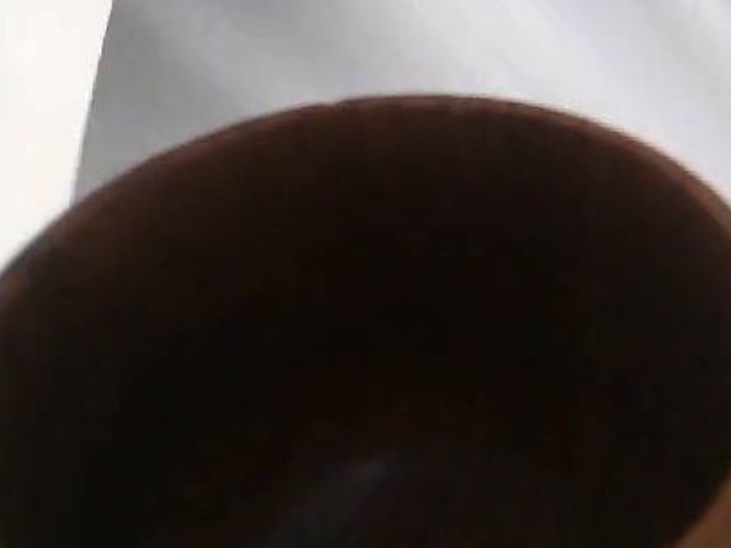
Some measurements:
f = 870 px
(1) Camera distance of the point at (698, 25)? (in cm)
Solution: Approx. 68.7 centimetres.
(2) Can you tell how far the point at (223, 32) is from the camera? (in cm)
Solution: Approx. 72.5 centimetres.
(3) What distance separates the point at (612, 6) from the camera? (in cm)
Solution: Approx. 69.4 centimetres.
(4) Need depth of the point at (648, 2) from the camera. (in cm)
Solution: Approx. 69.2 centimetres.
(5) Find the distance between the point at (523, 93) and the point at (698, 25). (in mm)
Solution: Approx. 147 millimetres.
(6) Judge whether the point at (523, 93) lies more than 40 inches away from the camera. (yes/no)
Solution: No.
